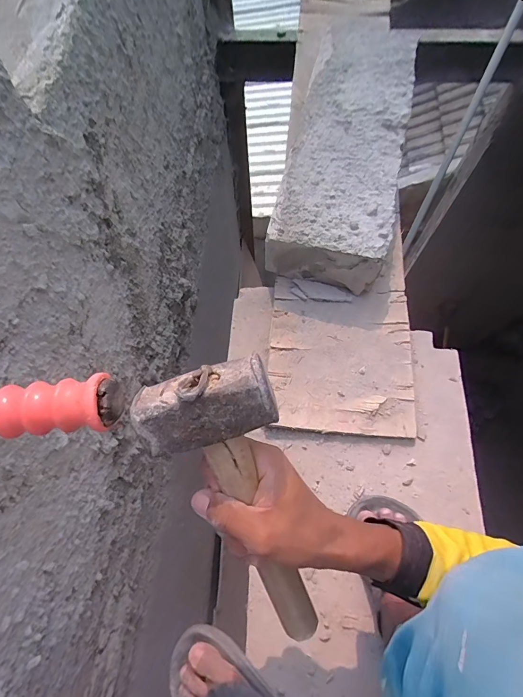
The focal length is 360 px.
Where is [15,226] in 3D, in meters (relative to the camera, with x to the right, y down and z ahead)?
(-0.209, -0.104, 0.307)

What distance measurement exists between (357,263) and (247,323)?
0.22 metres

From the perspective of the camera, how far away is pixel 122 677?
1.851 ft

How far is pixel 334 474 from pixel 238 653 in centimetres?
27.0

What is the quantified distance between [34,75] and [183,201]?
467 millimetres

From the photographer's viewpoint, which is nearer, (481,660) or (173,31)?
(481,660)

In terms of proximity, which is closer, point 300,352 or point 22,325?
point 22,325

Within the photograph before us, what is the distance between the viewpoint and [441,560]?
300 mm

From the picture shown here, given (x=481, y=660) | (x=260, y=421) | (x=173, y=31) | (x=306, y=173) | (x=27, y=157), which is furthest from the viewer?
(x=173, y=31)

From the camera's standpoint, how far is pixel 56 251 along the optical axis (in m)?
0.37

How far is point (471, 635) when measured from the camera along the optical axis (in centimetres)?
15.3

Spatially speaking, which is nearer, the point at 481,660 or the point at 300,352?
the point at 481,660

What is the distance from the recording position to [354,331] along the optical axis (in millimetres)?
634

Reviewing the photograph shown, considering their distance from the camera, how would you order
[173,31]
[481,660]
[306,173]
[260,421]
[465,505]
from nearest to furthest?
1. [481,660]
2. [260,421]
3. [465,505]
4. [306,173]
5. [173,31]

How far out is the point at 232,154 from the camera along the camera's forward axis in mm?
1371

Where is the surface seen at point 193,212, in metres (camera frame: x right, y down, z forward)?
(-0.165, -0.330, 0.873)

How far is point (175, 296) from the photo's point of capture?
735 mm

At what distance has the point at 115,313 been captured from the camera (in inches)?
19.84

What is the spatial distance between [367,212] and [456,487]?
456mm

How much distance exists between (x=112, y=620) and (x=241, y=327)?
1.640ft

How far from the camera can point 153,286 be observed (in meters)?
0.65

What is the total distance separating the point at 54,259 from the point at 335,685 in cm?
61.6

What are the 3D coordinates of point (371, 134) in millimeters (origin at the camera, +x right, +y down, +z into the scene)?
(207, -401, 677)
